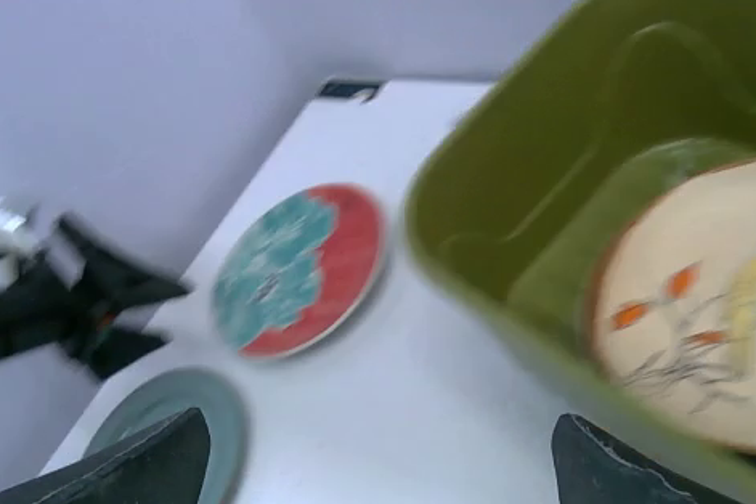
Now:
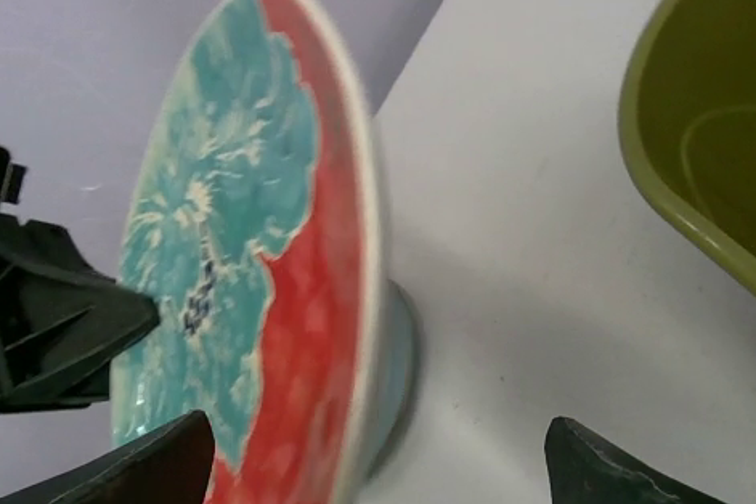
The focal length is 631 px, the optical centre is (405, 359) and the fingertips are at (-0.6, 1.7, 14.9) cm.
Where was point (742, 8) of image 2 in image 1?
[473, 171]
